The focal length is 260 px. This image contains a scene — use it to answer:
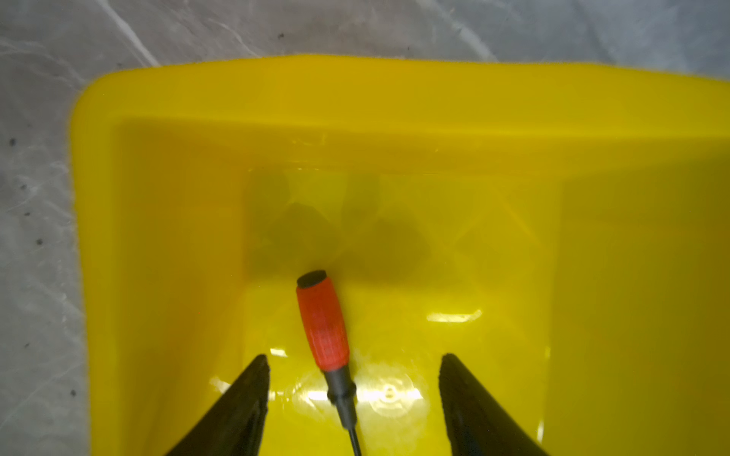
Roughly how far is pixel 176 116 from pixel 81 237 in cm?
3.8

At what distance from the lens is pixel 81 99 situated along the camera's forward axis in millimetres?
61

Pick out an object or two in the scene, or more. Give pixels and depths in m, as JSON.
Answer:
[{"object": "bin", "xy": [276, 79], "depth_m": 0.062}, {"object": "screwdriver", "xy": [323, 321], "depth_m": 0.119}]

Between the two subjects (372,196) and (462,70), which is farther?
(372,196)

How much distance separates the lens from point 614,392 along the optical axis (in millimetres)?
100

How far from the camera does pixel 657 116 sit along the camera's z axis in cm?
6.1

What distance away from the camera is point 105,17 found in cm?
13.5

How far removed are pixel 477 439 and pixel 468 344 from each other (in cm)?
7.3

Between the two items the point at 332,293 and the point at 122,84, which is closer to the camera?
the point at 122,84

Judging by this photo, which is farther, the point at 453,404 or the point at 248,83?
the point at 453,404

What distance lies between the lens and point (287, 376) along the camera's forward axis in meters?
0.142

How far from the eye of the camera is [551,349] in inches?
5.27

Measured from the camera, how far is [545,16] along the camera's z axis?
131 millimetres

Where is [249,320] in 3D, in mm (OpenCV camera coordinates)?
(-59, 49, 139)

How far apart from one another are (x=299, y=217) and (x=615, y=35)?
0.185 metres

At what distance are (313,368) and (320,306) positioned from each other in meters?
0.045

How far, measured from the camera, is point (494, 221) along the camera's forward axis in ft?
0.434

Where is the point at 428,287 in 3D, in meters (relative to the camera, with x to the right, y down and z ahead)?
(0.037, 0.031, 0.136)
